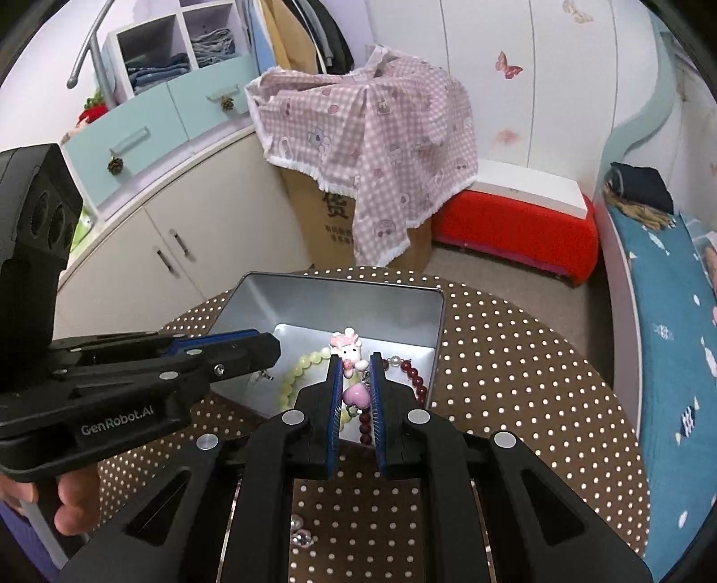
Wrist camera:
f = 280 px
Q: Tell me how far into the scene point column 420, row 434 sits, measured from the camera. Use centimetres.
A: 7.0
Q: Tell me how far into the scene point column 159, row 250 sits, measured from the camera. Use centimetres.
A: 64.8
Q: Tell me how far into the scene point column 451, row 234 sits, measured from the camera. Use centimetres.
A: 119.3
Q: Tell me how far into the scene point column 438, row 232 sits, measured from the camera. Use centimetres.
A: 122.6
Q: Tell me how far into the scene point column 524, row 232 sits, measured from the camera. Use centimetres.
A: 96.7
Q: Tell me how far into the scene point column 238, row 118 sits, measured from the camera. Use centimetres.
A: 79.7
